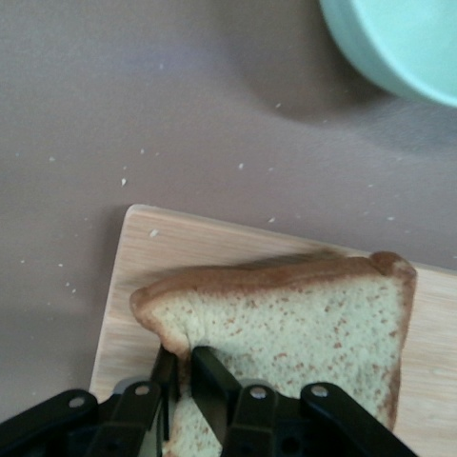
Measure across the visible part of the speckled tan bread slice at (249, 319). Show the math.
Real size ≈ 12.0 cm
Edge pixels: (129, 301), (404, 342)
Size in the image = √((404 − 129)² + (342 − 301)²) = 278 px
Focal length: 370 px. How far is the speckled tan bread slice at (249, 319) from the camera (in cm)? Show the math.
Distance = focal length × real size ÷ size in the image = 370 × 12.0 ÷ 278 = 16.0 cm
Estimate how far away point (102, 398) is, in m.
0.175
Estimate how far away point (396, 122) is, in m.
0.183
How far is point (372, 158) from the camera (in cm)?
18.6
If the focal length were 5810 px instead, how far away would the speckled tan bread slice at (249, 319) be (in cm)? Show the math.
Distance = focal length × real size ÷ size in the image = 5810 × 12.0 ÷ 278 = 250.8 cm
